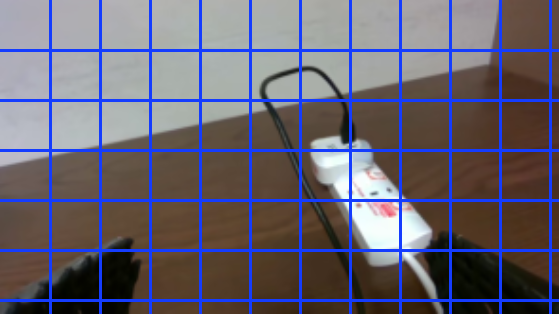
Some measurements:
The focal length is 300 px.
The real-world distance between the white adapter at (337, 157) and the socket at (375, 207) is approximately 6.9 cm.
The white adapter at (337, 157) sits 33.7 cm from the camera.
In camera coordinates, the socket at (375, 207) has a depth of 30.2 cm.
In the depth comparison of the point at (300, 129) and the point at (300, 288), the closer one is the point at (300, 288).
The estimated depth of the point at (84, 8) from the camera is 48.3 cm.
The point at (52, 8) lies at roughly 47.6 cm from the camera.
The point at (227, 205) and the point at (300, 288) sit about 15.4 cm from each other.
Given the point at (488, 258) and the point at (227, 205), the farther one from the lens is the point at (227, 205).
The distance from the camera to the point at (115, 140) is 60.4 cm.
